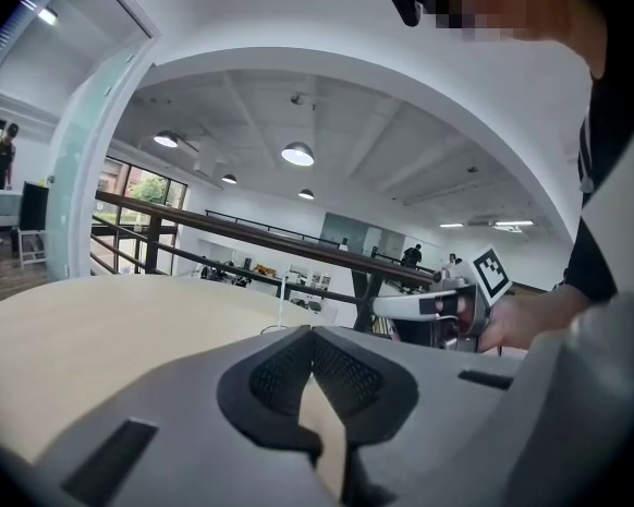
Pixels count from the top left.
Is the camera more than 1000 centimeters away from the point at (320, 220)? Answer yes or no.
No.
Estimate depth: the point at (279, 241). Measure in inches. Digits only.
30.5
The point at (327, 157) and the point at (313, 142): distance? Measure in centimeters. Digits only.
90.2
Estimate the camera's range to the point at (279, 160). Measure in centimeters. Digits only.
543.9
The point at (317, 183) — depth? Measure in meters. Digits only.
6.015
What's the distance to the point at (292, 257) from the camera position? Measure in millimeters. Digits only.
6800
